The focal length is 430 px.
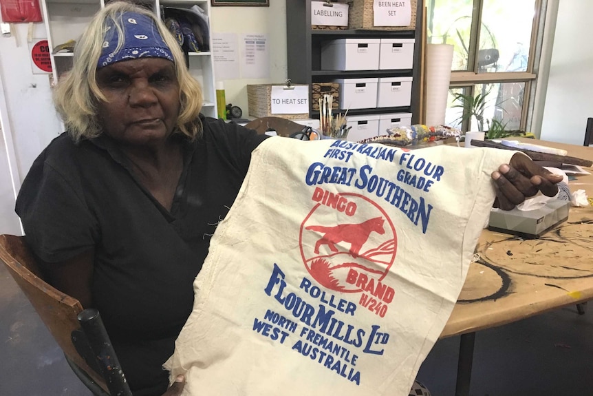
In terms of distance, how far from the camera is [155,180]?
100 cm

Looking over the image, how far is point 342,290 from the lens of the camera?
2.67ft

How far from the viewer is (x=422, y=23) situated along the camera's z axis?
2988 millimetres

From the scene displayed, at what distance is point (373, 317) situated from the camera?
78cm

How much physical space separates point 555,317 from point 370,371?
185cm

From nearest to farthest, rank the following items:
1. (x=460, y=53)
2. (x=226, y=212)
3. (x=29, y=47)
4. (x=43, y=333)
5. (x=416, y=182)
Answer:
1. (x=416, y=182)
2. (x=226, y=212)
3. (x=43, y=333)
4. (x=29, y=47)
5. (x=460, y=53)

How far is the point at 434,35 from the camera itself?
143 inches

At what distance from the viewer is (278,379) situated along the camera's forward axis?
0.80 m

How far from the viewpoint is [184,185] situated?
1.02 meters

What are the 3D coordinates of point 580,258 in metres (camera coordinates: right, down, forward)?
(0.66, 0.14, 0.98)

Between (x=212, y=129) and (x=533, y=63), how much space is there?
4.01m

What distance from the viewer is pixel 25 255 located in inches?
32.7

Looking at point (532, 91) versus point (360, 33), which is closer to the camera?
point (360, 33)

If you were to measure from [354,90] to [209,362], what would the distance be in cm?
239

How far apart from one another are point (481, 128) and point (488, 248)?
10.9 feet

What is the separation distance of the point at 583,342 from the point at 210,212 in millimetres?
1898

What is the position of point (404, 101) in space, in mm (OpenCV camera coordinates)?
(789, -706, 3119)

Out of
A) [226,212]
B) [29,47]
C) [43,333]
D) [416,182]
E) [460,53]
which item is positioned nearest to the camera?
[416,182]

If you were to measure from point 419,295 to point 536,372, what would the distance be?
4.59ft

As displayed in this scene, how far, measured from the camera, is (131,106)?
92cm

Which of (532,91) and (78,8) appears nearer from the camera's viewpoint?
(78,8)

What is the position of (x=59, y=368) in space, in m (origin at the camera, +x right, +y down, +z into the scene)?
(-1.03, 0.74, 1.85)
